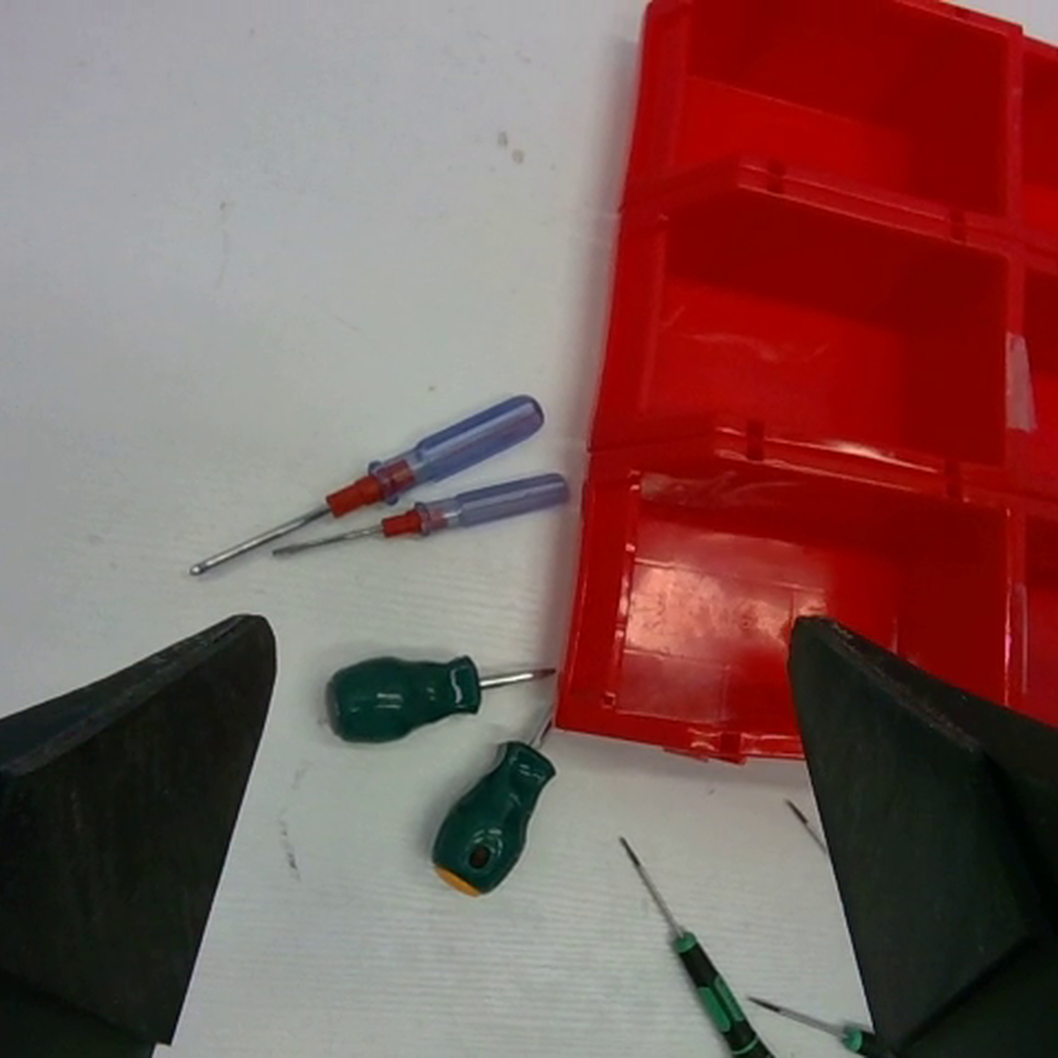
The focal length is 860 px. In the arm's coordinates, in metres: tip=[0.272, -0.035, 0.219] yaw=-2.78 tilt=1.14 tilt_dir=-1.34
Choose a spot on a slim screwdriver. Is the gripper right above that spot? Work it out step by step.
Slim screwdriver: at (547, 490)
Spot straight below the gripper: (421, 697)
Offset right in the picture: about 0.054 m
Offset up in the picture: about 0.092 m
Picture right, in the arm's axes = (cos(yaw), sin(yaw)) = (cos(-2.78), sin(-2.78)) = (-0.935, -0.354)
Picture up, in the arm's axes = (-sin(yaw), cos(yaw)) = (0.354, -0.935)
Move = offset right * picture right + offset up * picture up = 0.054 * (-0.935, -0.354) + 0.092 * (0.354, -0.935) = (-0.018, -0.105) m
Goal = tip + move = (0.272, -0.035) + (-0.018, -0.105) = (0.254, -0.140) m
Distance to move = sqrt((-0.018)^2 + (-0.105)^2) = 0.107 m
Lined up (within 0.02 m)? 0.107 >= 0.02, so no
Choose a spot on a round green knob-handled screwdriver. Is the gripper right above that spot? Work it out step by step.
Round green knob-handled screwdriver: at (479, 843)
Spot straight below the gripper: (421, 697)
Offset right in the picture: about 0.023 m
Offset up in the picture: about -0.053 m
Picture right, in the arm's axes = (cos(yaw), sin(yaw)) = (cos(-2.78), sin(-2.78)) = (-0.935, -0.354)
Picture up, in the arm's axes = (-sin(yaw), cos(yaw)) = (0.354, -0.935)
Move = offset right * picture right + offset up * picture up = 0.023 * (-0.935, -0.354) + (-0.053) * (0.354, -0.935) = (-0.040, 0.041) m
Goal = tip + move = (0.272, -0.035) + (-0.040, 0.041) = (0.232, 0.006) m
Distance to move = sqrt((-0.040)^2 + 0.041^2) = 0.057 m
Lined up (within 0.02 m)? 0.057 >= 0.02, so no
